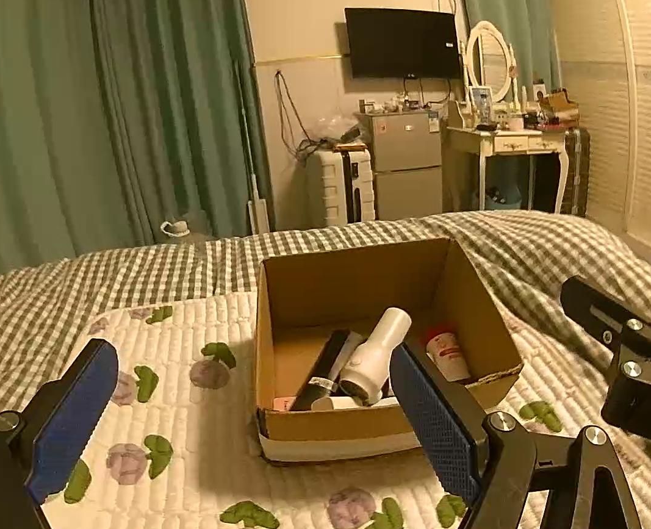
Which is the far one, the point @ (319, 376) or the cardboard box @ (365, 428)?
point @ (319, 376)
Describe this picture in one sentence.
Black gripper jaws with blue pads reach over a bed where an open box holding several small items sits on a floral quilt, with a bedroom in the background.
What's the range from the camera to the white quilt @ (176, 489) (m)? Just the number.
0.262
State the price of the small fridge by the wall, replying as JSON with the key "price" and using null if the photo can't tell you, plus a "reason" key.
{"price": null, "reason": "The photo doesn't show what the fridge cost."}
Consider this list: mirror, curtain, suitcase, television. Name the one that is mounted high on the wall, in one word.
Television
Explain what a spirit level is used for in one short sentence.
It checks whether a surface is perfectly horizontal or vertical.
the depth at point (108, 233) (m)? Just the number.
1.800
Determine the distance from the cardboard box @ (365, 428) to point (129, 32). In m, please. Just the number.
2.426
